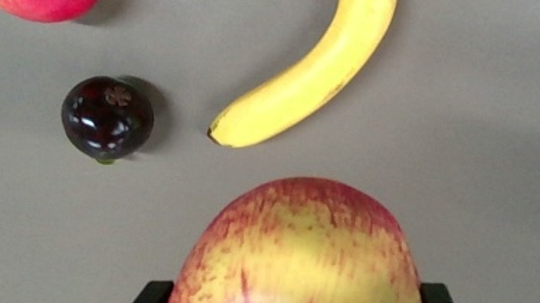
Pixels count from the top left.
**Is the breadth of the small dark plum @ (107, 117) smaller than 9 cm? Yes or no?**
yes

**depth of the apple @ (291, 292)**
approx. 12.4 cm

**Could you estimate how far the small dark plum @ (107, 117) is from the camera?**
approx. 37.1 cm

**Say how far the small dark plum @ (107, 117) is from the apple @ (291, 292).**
approx. 28.8 cm

